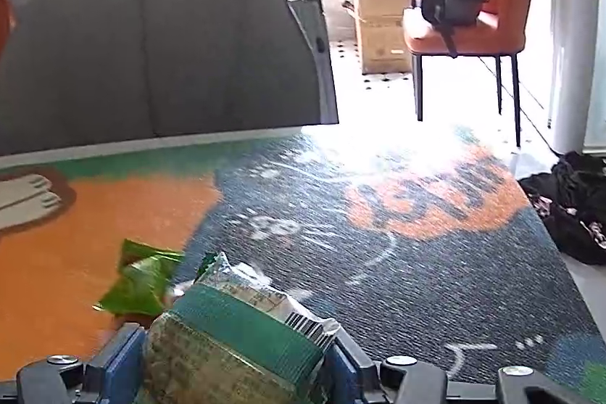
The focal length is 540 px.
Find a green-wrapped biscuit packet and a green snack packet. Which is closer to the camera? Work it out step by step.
Green-wrapped biscuit packet: at (235, 367), depth ≈ 12.3 cm
Green snack packet: at (140, 283), depth ≈ 33.9 cm
Depths: 12.3 < 33.9
Closer: green-wrapped biscuit packet
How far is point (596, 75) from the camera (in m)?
1.512
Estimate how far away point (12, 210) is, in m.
0.492
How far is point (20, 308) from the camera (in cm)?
37.1
